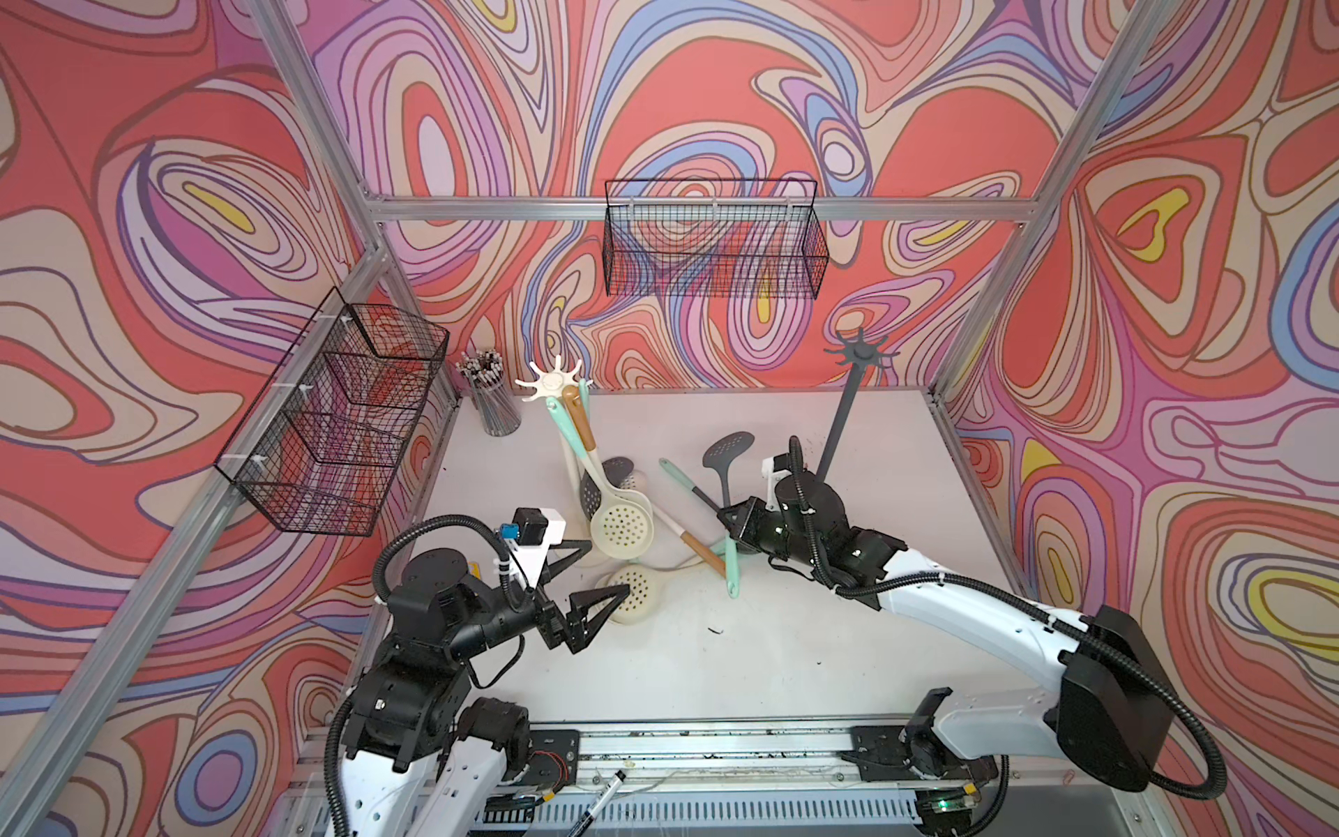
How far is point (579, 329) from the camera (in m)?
1.13
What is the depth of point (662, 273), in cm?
102.8
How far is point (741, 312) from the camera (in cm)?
111.2
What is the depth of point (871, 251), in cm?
100.2
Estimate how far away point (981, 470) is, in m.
1.12
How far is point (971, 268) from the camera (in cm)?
102.3
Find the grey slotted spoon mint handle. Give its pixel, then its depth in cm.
(674, 471), 107.5 cm
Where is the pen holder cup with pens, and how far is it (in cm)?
(481, 371), 101.2 cm
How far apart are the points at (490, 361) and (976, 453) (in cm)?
106.1
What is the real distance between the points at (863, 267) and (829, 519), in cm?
64.2
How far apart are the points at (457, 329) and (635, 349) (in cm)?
39.1
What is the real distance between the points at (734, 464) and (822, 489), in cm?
25.1
